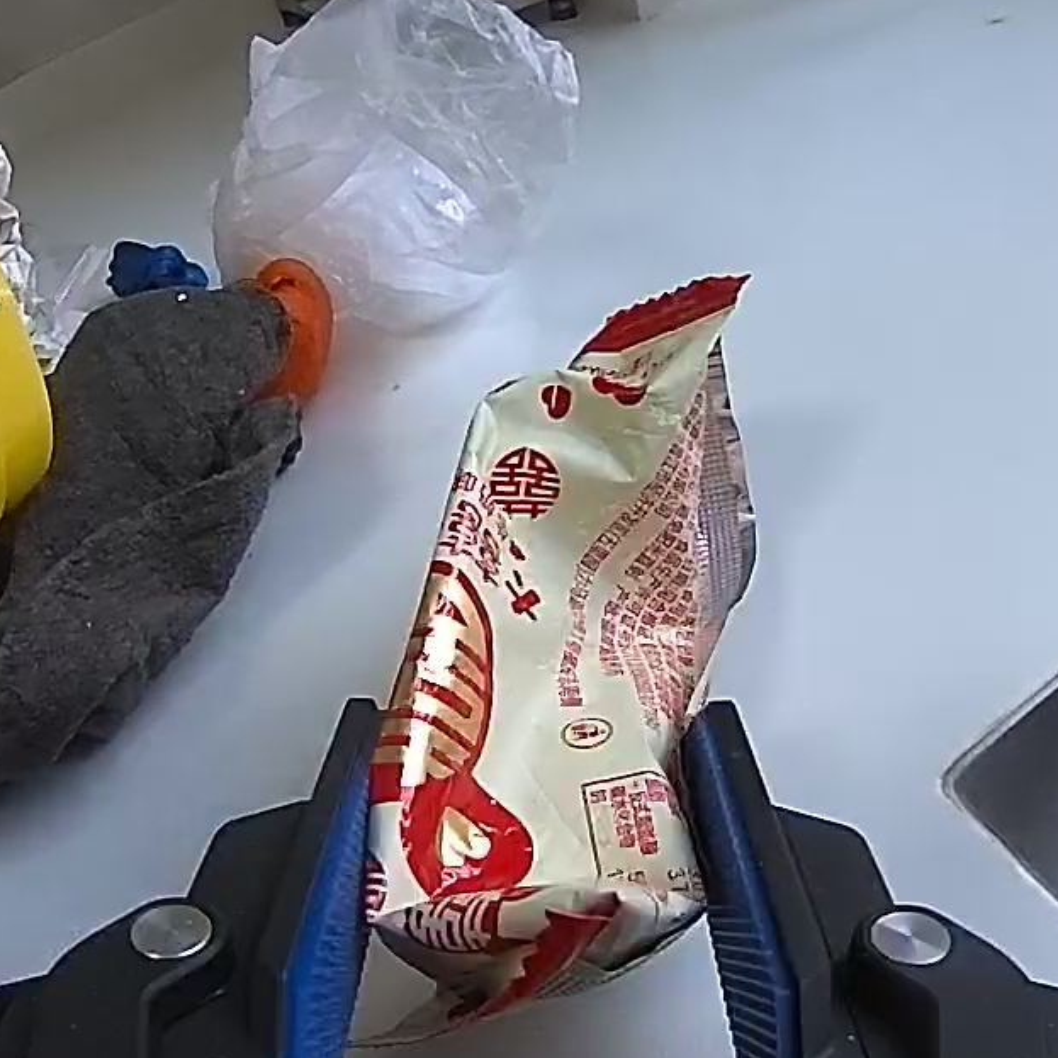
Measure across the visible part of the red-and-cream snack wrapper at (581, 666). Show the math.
Actual size ≈ 3.7 cm
Opposite edges: (406, 640), (707, 685)
Apparent size = √((707 − 406)² + (685 − 640)²) = 304 px
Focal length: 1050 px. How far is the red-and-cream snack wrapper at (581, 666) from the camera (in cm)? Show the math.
Distance = focal length × actual size / apparent size = 1050 × 3.7 / 304 = 12.8 cm
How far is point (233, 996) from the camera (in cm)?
7.3
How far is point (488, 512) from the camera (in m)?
0.130
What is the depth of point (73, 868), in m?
0.156
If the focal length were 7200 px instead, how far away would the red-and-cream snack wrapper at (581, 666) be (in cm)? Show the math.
Distance = focal length × actual size / apparent size = 7200 × 3.7 / 304 = 87.6 cm
